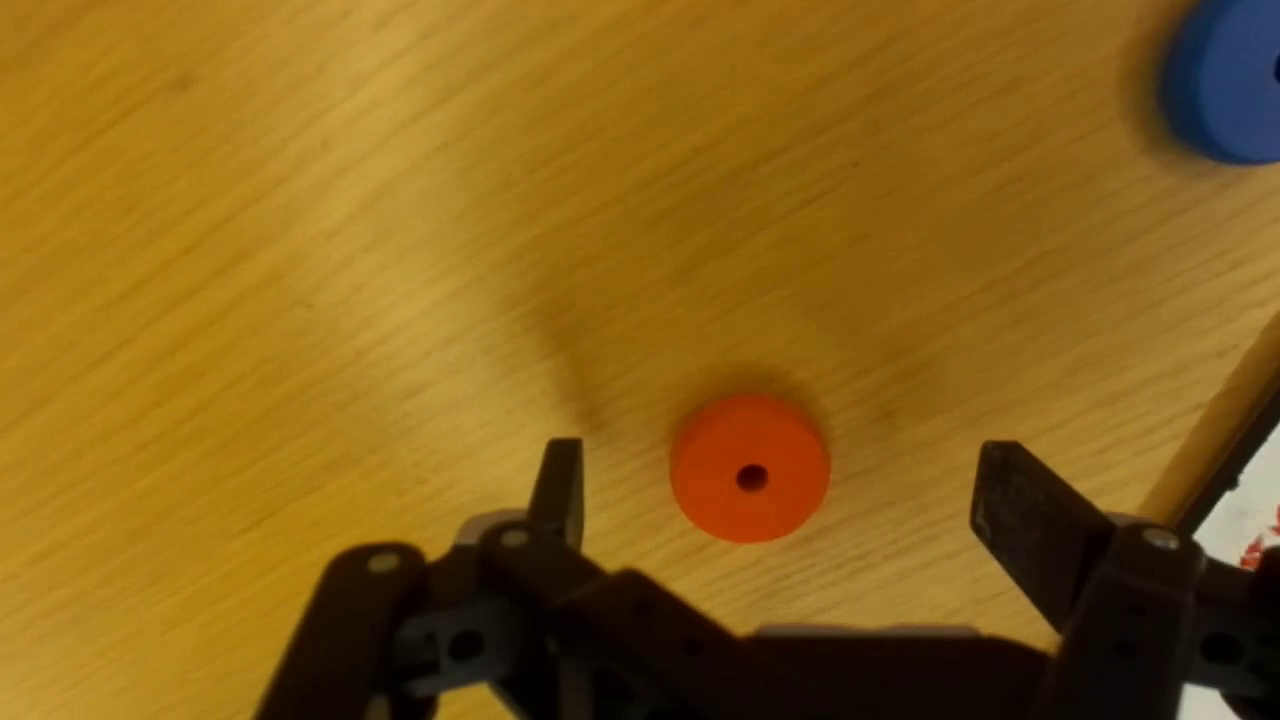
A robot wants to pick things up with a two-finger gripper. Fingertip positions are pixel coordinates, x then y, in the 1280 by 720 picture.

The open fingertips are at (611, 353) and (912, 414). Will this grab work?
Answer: No

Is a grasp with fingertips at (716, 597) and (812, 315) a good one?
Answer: Yes

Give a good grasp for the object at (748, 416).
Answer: [[630, 494], [872, 434]]

